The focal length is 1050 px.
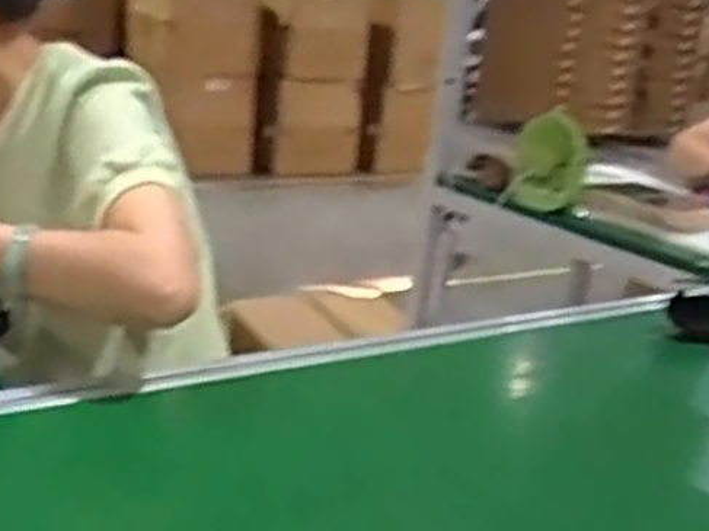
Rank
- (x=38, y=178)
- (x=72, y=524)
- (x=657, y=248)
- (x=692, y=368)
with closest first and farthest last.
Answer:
(x=72, y=524) < (x=38, y=178) < (x=692, y=368) < (x=657, y=248)

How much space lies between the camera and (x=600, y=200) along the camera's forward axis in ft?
6.706

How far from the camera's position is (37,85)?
1088 millimetres

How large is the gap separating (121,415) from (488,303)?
184.0 cm

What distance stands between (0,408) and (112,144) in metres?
0.291

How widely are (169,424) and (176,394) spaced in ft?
0.129

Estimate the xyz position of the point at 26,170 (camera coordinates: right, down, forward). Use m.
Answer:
(-0.324, -0.092, 1.046)

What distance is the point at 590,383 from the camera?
110.2 cm

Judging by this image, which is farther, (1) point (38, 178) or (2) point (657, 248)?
(2) point (657, 248)

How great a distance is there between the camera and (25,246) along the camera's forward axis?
90.9cm

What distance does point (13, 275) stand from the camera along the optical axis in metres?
0.922

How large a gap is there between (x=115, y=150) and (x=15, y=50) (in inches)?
6.43

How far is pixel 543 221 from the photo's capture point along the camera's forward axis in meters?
2.069

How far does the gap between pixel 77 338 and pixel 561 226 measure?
1.134 m

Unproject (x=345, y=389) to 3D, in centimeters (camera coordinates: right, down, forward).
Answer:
(-0.9, 12.8, 107.0)

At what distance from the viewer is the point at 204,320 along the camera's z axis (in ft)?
3.870

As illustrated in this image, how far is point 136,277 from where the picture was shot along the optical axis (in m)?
0.897

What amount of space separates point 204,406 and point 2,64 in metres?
0.413

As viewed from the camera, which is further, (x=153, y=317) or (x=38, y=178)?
(x=38, y=178)

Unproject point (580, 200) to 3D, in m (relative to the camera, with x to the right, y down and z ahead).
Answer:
(0.444, -0.126, 2.094)

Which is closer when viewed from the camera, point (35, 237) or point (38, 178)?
point (35, 237)

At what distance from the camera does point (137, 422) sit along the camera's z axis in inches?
36.61

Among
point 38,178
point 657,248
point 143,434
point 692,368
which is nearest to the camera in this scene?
point 143,434
